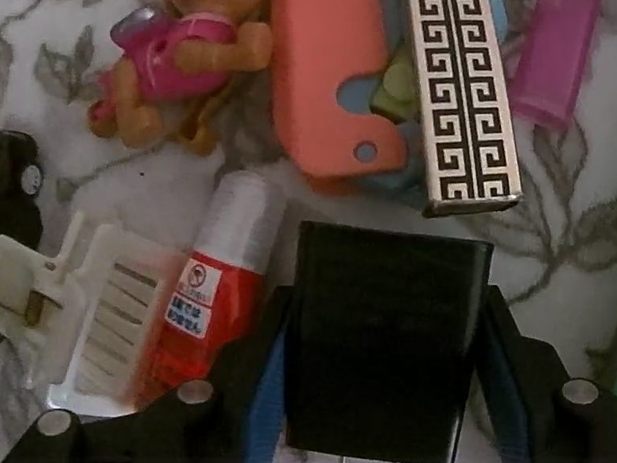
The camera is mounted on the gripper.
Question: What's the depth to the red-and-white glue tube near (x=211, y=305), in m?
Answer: Around 0.105m

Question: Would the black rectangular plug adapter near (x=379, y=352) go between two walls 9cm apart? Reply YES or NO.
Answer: YES

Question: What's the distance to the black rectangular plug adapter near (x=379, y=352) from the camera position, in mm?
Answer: Around 97mm

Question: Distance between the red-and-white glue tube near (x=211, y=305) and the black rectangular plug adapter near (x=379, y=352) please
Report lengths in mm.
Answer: Around 40mm

